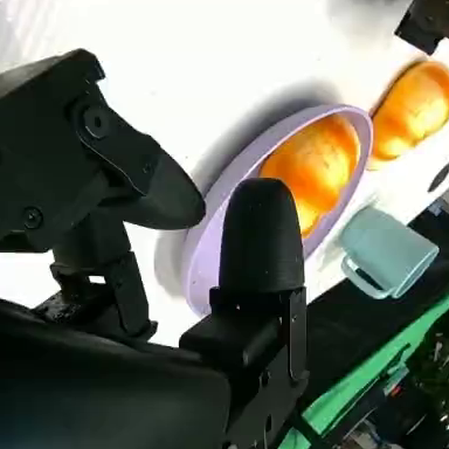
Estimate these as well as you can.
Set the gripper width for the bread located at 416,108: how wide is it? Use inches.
The bread located at 416,108 measures 2.3in across.
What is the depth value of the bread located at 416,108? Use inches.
Seen from the camera, the bread located at 416,108 lies at a depth of 14.9in.
